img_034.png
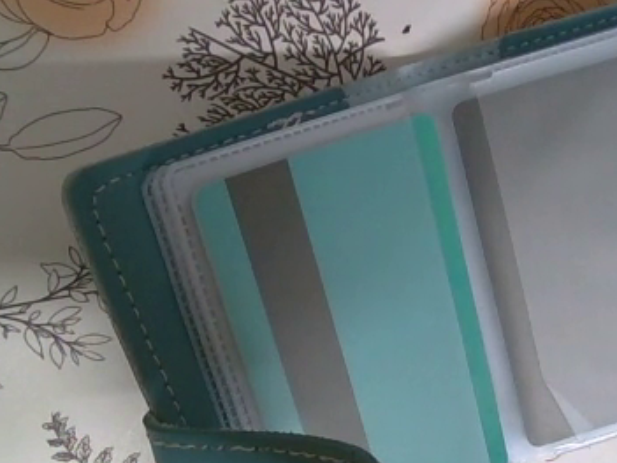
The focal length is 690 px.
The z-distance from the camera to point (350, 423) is 0.135 meters.
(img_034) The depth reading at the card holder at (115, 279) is 0.128 meters.
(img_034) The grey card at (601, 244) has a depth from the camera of 0.148 meters.
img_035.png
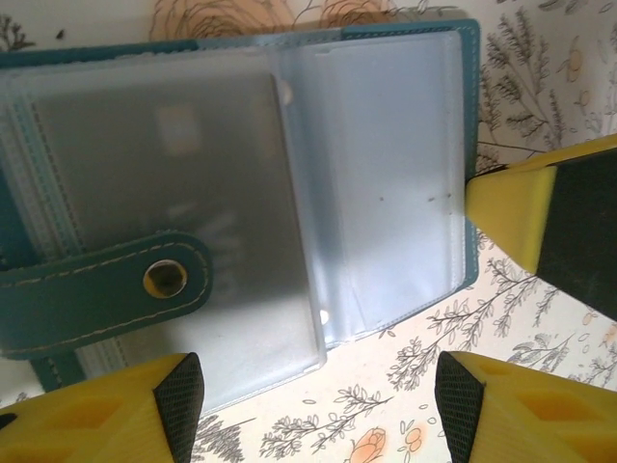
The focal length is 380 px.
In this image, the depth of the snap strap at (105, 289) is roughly 0.084 meters.
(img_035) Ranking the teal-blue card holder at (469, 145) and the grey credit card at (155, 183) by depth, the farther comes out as the teal-blue card holder.
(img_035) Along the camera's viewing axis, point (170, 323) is 0.099 meters out.
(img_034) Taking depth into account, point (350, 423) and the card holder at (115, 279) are 0.053 meters apart.
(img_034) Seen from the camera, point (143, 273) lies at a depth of 0.126 meters.
